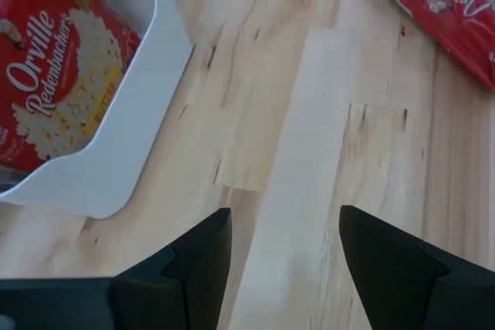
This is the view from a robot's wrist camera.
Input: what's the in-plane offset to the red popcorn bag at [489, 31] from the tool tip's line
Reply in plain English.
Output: Adjust 144 millimeters to the right and 74 millimeters up.
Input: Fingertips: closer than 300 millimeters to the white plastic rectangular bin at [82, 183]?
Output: yep
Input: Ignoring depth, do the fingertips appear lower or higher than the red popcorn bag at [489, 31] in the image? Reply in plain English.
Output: In the image, the fingertips appear lower than the red popcorn bag at [489, 31].
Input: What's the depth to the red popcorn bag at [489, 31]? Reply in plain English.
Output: Depth: 195 millimeters.
